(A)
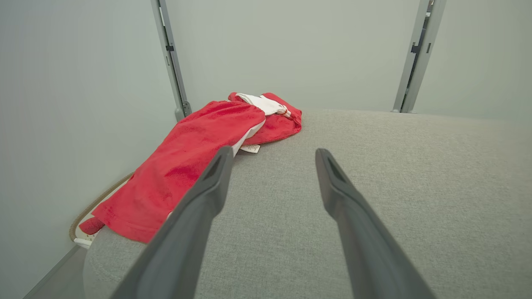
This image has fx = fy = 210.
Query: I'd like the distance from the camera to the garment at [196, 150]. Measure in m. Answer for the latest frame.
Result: About 0.32 m from the camera.
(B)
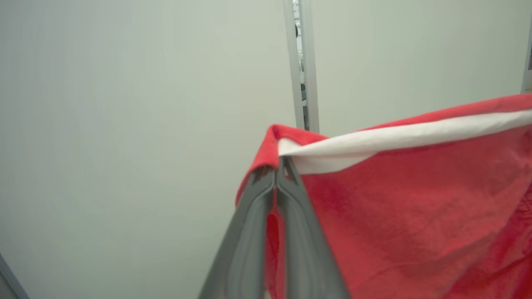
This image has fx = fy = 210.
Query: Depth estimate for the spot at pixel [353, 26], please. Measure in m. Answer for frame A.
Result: Close to 0.73 m.
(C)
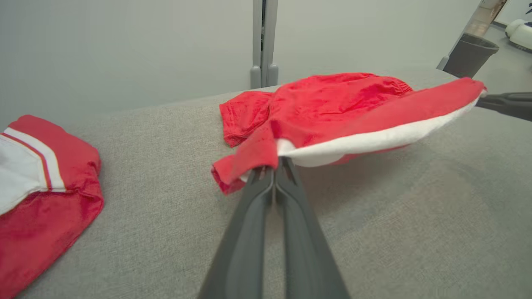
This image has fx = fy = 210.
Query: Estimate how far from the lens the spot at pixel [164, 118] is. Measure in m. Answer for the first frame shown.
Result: The depth is 0.84 m.
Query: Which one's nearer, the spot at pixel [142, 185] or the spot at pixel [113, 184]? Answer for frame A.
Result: Should be the spot at pixel [142, 185].
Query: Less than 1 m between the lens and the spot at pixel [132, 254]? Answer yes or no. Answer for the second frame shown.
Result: Yes
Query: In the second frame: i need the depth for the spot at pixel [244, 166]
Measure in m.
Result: It's roughly 0.70 m from the lens.
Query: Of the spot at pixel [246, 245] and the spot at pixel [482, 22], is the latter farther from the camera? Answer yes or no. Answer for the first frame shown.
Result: Yes
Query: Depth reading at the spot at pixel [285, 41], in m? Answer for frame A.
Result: It's roughly 0.81 m from the lens.
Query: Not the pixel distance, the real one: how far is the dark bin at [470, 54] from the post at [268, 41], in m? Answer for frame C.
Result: It comes to 1.09 m.
